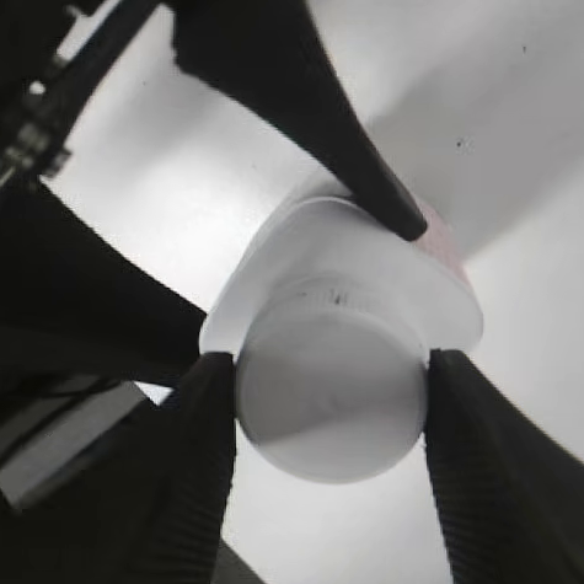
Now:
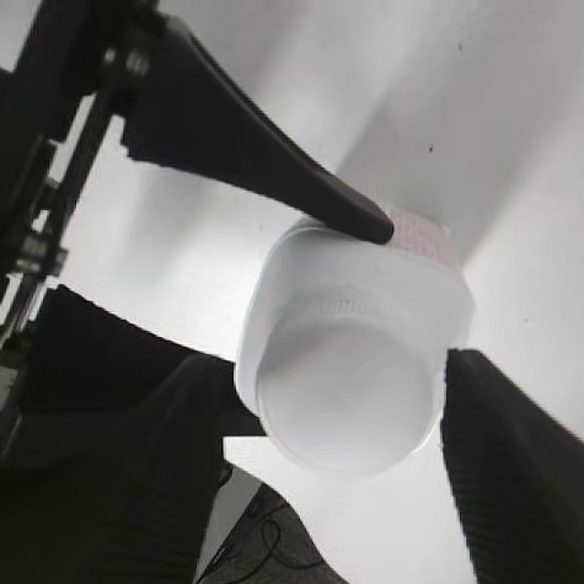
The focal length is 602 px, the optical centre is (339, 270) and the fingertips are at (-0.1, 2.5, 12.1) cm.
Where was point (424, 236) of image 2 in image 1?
[444, 240]
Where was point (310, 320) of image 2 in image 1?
[313, 305]
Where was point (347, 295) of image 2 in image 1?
[359, 287]
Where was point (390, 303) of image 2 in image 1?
[402, 305]
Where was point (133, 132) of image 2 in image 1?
[186, 36]
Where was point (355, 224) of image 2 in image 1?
[386, 214]
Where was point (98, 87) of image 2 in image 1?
out of view
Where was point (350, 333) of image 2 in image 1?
[352, 329]
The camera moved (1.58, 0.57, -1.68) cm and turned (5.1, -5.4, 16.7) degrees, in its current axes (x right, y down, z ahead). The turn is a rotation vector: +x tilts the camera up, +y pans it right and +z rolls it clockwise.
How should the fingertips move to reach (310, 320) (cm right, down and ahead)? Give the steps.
Same point in image 1: (313, 305)
Lens distortion: small
Corrected for the turn = (313, 305) rotated by (-5.1, 5.4, -16.7) degrees = (388, 356)
Parallax in x = 388 − 310 = 78 px
Pixels from centre = 388 − 339 = 49 px
Depth = (focal length × move right − pixels from centre × move ahead) / parallax = (602 × 1.58 − 49 × (-1.68)) / 78 = (951.16 − (-82.32)) / 78 = 1033.48 / 78 = 13.2 cm
Right of the camera = (x − centre x) × depth / focal length = (310 − 339) × 13.2 / 602 = -0.6 cm
Down from the camera = (y − centre y) × depth / focal length = (320 − 270) × 13.2 / 602 = 1.1 cm
Offset = (right, down, depth) − fingertips = (-0.6, 1.1, 13.2) − (-0.1, 2.5, 12.1) = (-0.5, -1.4, 1.1) cm
Is that point where the fingertips would close? no
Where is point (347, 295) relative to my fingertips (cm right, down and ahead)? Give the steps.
Same point in image 1: (359, 287)
Lens distortion: small
Corrected for the turn = (359, 287) rotated by (-5.1, 5.4, -16.7) degrees = (428, 326)
Parallax in x = 428 − 347 = 81 px
Pixels from centre = 428 − 339 = 89 px
Depth = (focal length × move right − pixels from centre × move ahead) / parallax = (602 × 1.58 − 89 × (-1.68)) / 81 = (951.16 − (-149.52)) / 81 = 1100.68 / 81 = 13.6 cm
Right of the camera = (x − centre x) × depth / focal length = (347 − 339) × 13.6 / 602 = 0.2 cm
Down from the camera = (y − centre y) × depth / focal length = (295 − 270) × 13.6 / 602 = 0.6 cm
Offset = (right, down, depth) − fingertips = (0.2, 0.6, 13.6) − (-0.1, 2.5, 12.1) = (0.3, -1.9, 1.5) cm
Is that point where the fingertips would close? no
